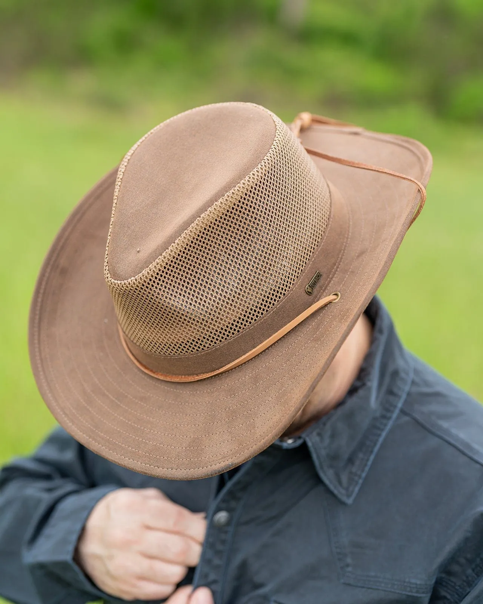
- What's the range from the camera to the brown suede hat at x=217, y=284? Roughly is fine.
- Around 65 centimetres
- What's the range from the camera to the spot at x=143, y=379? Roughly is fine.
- Around 74 centimetres
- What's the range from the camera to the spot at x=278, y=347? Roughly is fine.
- Around 68 centimetres
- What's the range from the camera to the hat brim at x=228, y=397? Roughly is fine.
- Around 69 centimetres
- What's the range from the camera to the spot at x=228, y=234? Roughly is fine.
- Around 65 centimetres
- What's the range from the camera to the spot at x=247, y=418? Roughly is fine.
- Around 67 centimetres
